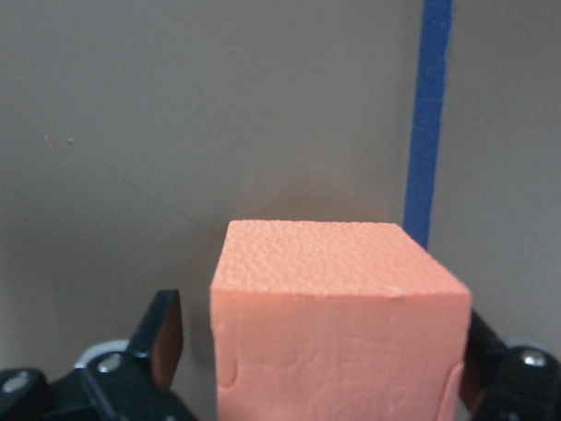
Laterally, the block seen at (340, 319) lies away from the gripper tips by 0.5 cm to the right.
